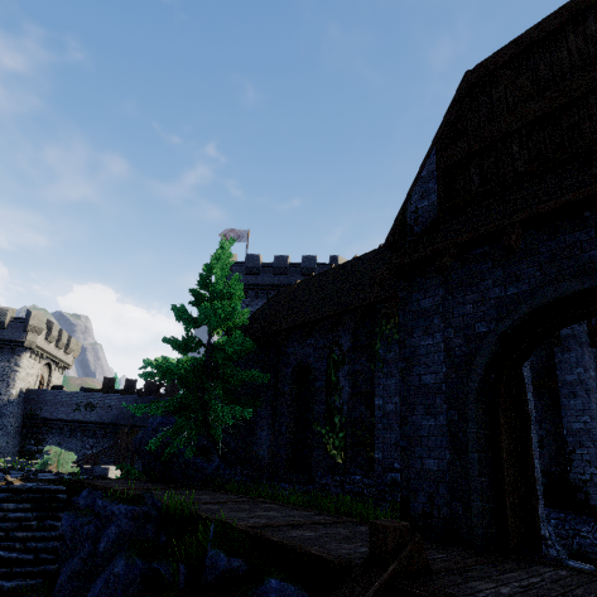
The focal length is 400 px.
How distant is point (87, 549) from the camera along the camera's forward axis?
22.7 ft

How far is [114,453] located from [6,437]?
8.72 meters

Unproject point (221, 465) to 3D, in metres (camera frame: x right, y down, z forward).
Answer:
(-2.83, 6.17, 14.25)

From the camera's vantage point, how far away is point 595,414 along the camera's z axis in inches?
482

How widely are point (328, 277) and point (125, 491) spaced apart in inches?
433

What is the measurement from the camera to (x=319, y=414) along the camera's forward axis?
43.9 feet

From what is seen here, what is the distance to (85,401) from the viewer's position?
34.9 m

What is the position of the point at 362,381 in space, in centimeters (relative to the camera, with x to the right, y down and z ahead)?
(200, 262, 1244)

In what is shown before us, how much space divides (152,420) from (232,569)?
12.8m

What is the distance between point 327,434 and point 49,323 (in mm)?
35516

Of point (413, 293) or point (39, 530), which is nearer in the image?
point (413, 293)

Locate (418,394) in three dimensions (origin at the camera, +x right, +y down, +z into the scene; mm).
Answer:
(2219, 1797, 7430)

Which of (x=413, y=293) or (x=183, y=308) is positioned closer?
(x=413, y=293)

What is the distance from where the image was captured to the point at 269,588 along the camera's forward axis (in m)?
3.99

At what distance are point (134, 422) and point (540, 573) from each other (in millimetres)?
35147

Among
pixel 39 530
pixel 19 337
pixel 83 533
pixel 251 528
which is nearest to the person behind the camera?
pixel 251 528

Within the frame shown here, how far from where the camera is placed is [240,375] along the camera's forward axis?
45.8 feet

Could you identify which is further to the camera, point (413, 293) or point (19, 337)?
point (19, 337)

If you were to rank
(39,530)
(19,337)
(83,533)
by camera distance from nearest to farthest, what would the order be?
(83,533) → (39,530) → (19,337)

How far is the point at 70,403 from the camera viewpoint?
3480 cm

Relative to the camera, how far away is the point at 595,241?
615 cm

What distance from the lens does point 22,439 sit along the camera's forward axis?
34.0 metres

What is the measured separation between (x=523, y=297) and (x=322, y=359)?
825cm
